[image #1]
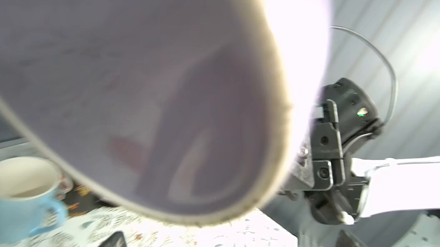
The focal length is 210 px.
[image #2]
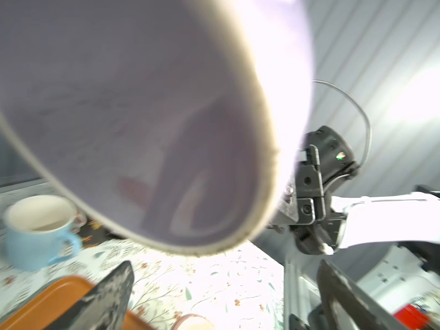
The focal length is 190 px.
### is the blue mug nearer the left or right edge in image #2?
left

